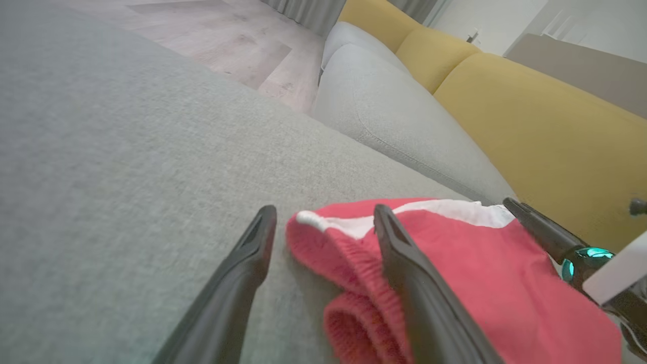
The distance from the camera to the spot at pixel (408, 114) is 606 millimetres.
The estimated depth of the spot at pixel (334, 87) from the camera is 796 millimetres.
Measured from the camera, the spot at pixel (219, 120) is 186 millimetres away.
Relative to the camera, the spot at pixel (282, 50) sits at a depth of 1805 millimetres.
